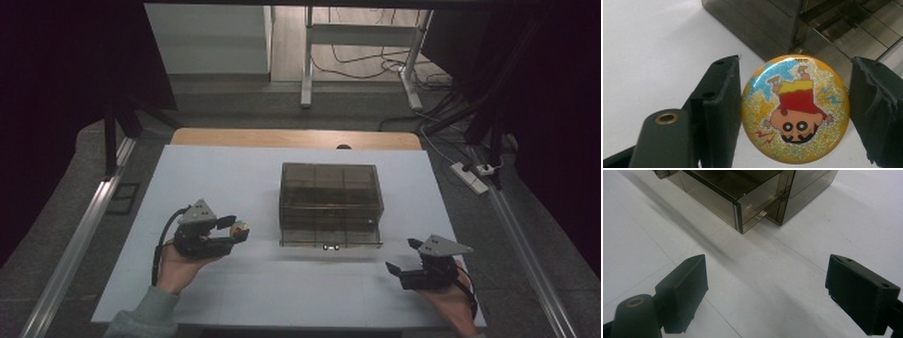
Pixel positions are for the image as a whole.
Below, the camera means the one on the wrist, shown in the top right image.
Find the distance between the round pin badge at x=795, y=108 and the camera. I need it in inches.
4in or so.

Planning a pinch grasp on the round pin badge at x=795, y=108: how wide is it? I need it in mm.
Roughly 41mm.

